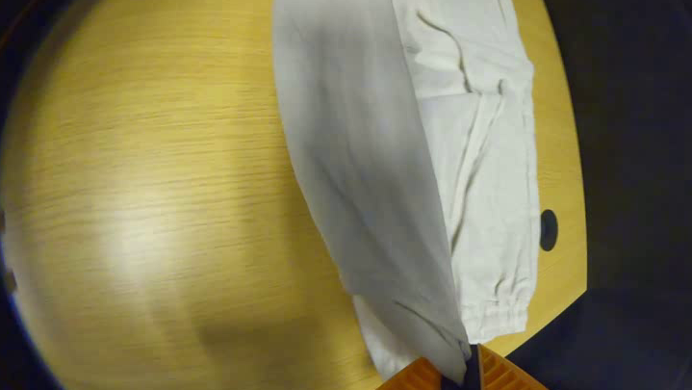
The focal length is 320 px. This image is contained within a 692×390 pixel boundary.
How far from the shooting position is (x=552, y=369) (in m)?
0.360

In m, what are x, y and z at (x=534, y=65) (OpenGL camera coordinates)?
(0.233, 0.205, -0.322)

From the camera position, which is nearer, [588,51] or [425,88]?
[425,88]

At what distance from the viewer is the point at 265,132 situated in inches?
6.55

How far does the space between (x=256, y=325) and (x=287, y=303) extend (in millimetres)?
24

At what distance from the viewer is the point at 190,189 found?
0.483 feet

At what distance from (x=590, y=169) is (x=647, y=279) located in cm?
21.4

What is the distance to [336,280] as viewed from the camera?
0.574 feet

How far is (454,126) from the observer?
23.3 centimetres

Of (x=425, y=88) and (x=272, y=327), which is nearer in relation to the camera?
(x=272, y=327)

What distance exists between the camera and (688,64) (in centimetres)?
15.6

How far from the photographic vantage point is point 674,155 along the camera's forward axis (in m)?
0.208

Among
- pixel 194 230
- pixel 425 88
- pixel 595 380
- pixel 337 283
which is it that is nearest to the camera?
pixel 194 230

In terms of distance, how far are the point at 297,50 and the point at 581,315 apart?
1.824 feet

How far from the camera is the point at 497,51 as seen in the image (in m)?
0.270

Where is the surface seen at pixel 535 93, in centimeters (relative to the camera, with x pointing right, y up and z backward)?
(22.7, 15.3, -31.7)

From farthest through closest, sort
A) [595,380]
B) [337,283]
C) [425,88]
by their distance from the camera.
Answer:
[595,380] → [425,88] → [337,283]

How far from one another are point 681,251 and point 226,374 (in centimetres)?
48.2

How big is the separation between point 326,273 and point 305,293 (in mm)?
18

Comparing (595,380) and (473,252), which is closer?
(473,252)

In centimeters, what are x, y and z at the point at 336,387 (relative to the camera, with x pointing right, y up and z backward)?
(-1.8, -13.5, -16.2)

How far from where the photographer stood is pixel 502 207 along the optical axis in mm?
251
